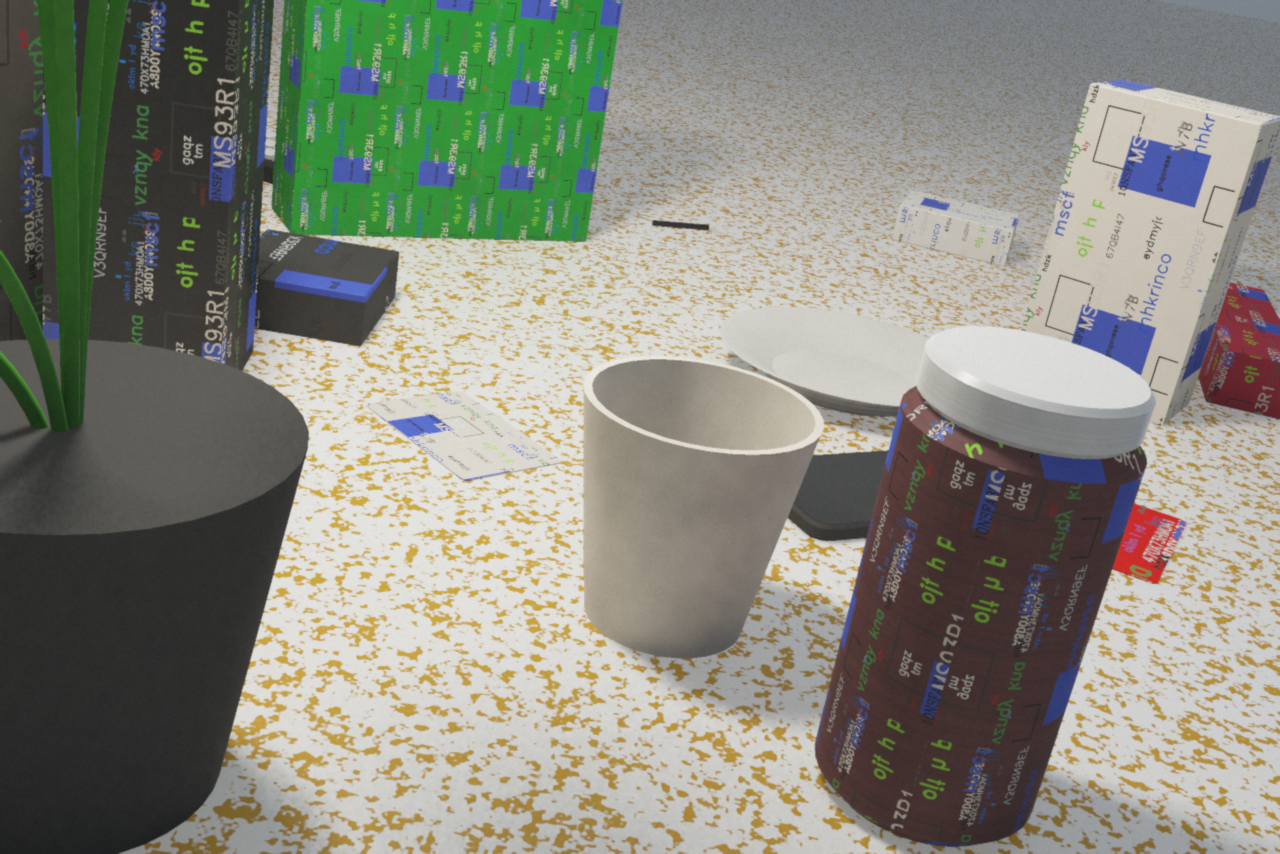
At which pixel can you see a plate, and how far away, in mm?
(829, 356), 837 mm

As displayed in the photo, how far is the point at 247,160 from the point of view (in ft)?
2.062

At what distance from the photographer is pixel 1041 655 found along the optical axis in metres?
0.406

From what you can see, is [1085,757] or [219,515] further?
[1085,757]

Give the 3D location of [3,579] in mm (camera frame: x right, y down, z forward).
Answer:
(-142, 34, 318)

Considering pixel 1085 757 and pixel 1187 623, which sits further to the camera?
pixel 1187 623

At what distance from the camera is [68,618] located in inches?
12.91

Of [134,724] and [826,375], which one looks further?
[826,375]

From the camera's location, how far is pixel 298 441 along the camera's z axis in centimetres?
37.7

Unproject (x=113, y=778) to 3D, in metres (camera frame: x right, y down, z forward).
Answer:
(-0.134, 0.089, 0.361)

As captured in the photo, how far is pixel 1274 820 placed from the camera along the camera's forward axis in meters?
0.479

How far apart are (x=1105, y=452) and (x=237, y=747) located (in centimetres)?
26.5

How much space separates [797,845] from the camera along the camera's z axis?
0.426 m

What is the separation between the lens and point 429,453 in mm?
634

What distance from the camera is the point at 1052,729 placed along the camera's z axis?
16.79 inches

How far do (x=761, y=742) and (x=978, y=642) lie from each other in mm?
99

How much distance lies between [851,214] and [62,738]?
0.946 metres
